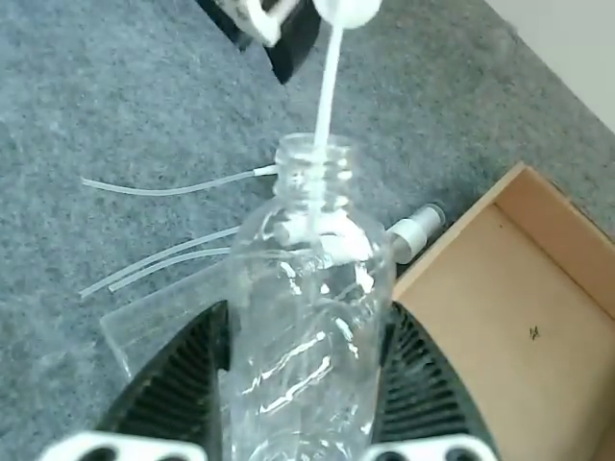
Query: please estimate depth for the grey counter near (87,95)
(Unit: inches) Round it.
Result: 10 in
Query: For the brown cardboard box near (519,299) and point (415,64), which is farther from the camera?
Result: point (415,64)
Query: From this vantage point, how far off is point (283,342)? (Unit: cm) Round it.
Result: 12 cm
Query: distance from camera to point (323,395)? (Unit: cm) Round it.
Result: 12 cm
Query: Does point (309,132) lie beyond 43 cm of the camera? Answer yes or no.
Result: no
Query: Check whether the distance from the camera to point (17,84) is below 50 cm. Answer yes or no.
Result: yes
